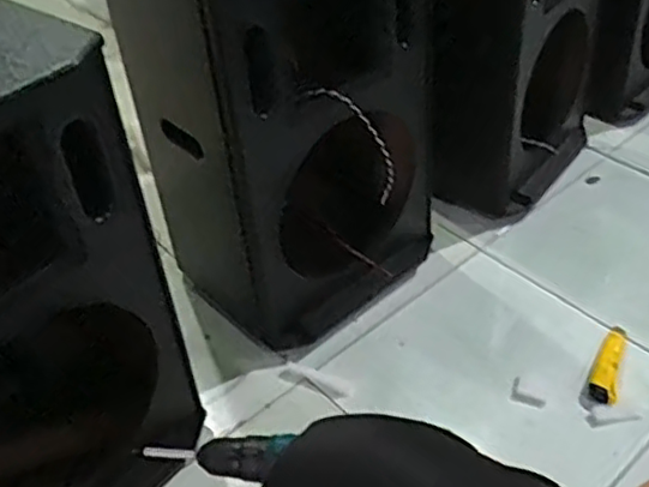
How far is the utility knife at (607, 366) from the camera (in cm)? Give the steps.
Edges: (613, 327), (600, 404)
True size across the view ≈ 11.6 cm
Size in the image = √((613 − 600)² + (404 − 327)²) = 78 px
Focal length ≈ 740 px
Depth = focal length × true size / size in the image = 740 × 11.6 / 78 = 110.1 cm
